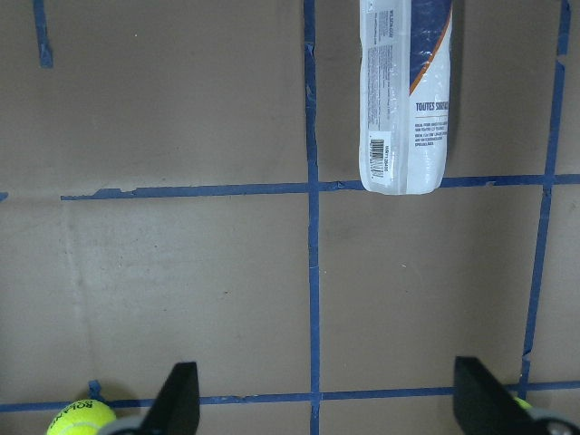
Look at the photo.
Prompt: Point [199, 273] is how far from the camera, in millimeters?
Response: 437 millimeters

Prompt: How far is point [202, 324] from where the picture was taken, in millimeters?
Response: 450 millimeters

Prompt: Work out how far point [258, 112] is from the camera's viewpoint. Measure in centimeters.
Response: 40.0 centimeters

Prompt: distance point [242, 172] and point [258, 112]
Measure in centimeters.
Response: 6.0 centimeters

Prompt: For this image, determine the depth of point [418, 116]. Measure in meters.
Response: 0.333 meters

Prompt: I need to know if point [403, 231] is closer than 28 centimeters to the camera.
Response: no

